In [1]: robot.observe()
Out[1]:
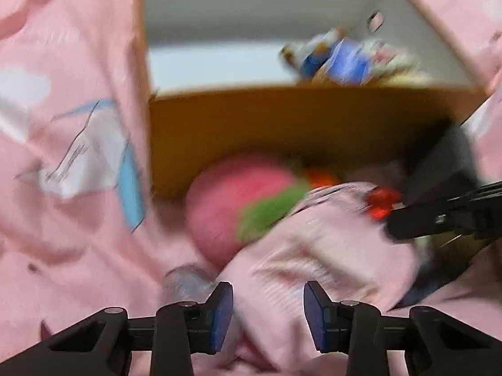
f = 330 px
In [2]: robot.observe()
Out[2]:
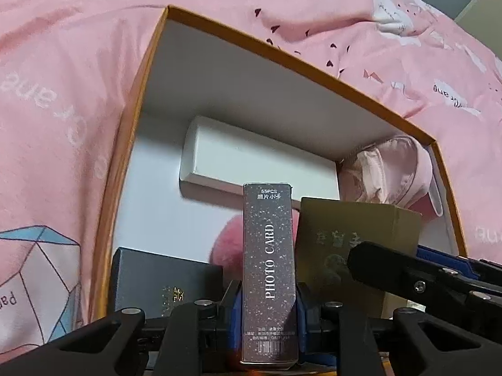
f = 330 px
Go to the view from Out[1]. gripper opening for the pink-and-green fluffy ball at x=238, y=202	8.1 cm
